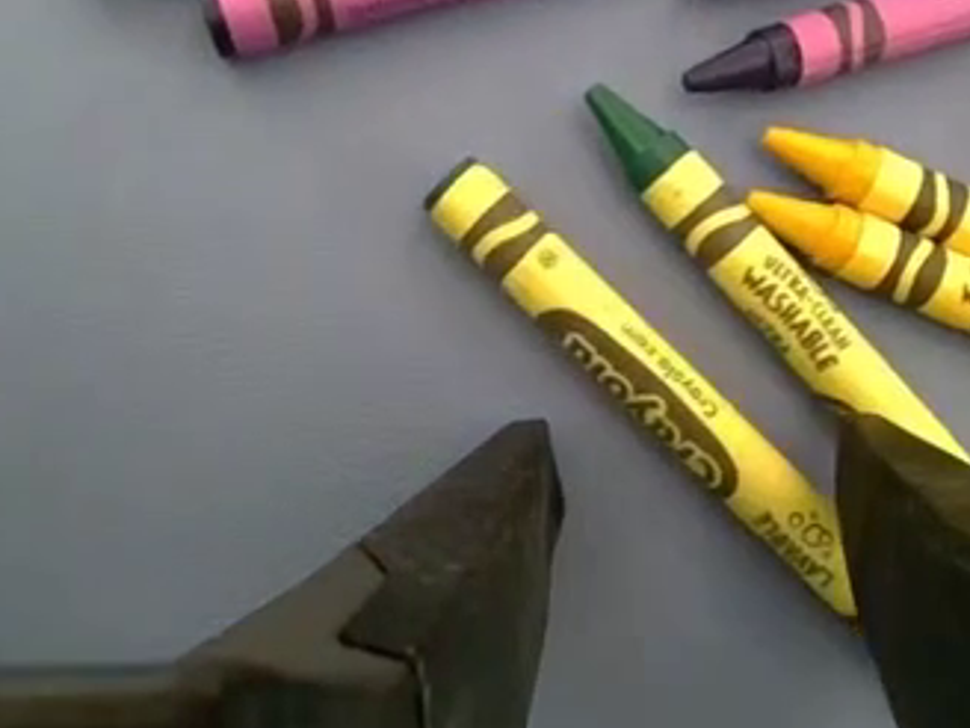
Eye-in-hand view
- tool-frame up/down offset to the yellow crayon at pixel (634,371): up 1.2 cm
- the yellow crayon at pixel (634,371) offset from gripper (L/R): left 0.6 cm
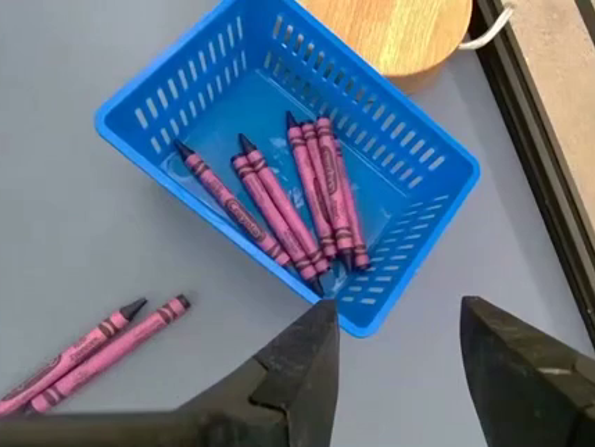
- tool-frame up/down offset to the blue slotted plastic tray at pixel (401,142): up 2.2 cm
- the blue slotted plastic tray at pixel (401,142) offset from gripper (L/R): right 1.6 cm
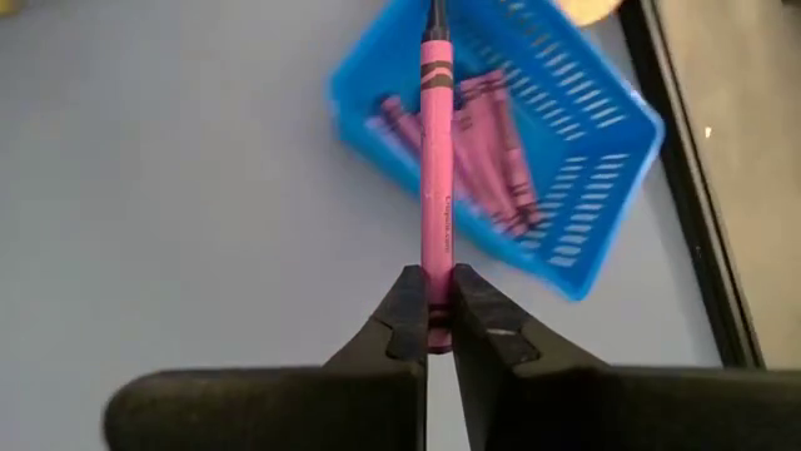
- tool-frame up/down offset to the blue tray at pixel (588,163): up 0.5 cm
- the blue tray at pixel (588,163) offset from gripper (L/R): right 10.1 cm
